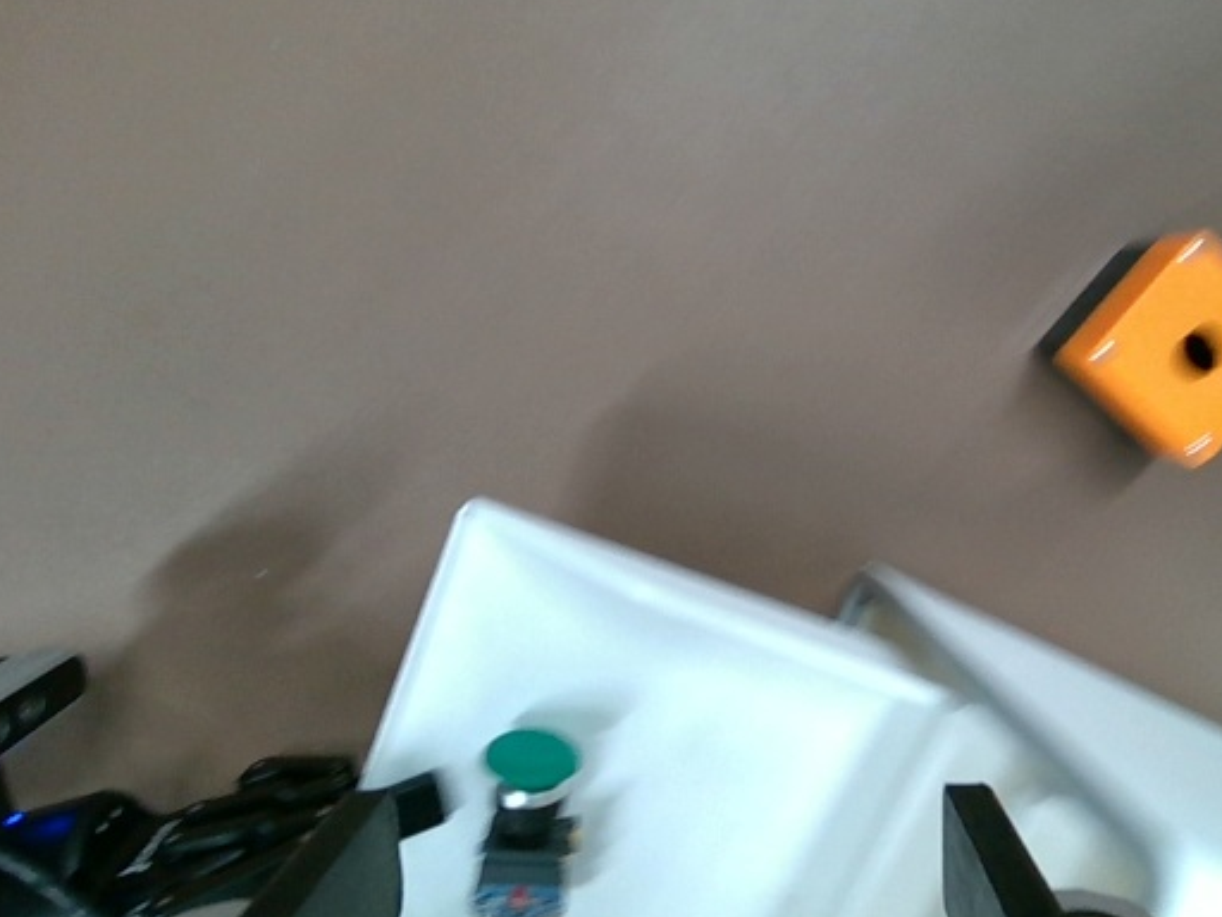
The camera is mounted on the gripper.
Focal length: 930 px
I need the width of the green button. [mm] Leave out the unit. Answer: 24
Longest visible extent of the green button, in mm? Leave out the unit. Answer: 37
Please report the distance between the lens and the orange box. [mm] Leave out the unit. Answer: 408
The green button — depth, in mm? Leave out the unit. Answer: 370
